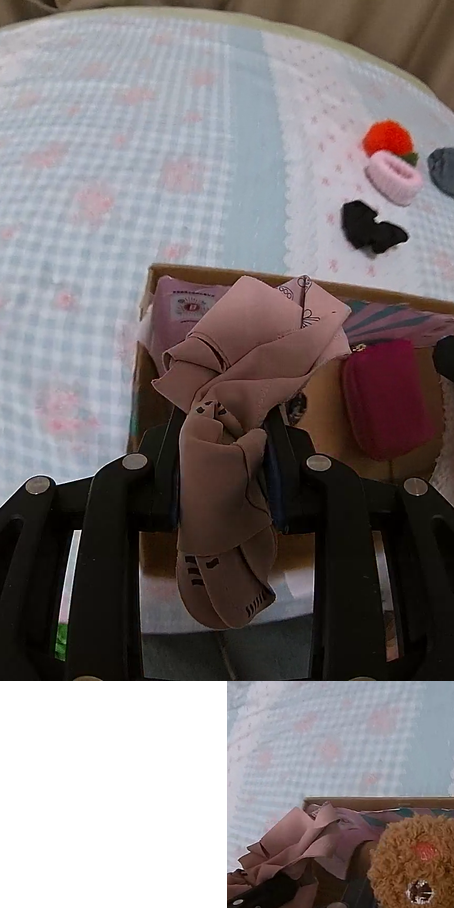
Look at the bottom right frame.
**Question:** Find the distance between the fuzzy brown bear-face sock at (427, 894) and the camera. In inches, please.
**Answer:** 3.1 inches

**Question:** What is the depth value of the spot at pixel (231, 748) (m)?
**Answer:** 0.618 metres

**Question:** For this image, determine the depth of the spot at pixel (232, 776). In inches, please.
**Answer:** 22.1 inches

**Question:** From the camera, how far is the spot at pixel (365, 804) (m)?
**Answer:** 0.227 metres

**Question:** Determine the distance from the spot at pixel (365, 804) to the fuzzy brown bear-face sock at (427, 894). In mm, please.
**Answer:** 150 millimetres

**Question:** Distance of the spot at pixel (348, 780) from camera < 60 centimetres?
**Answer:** yes

